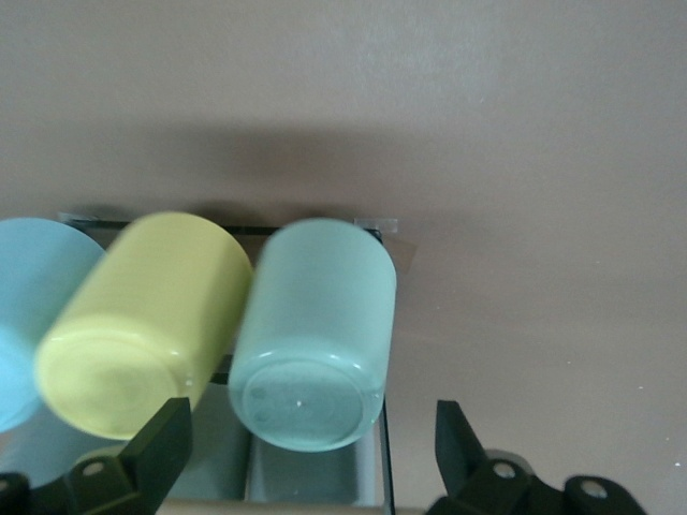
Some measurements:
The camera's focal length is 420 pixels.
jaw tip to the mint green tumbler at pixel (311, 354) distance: 3.3 centimetres.
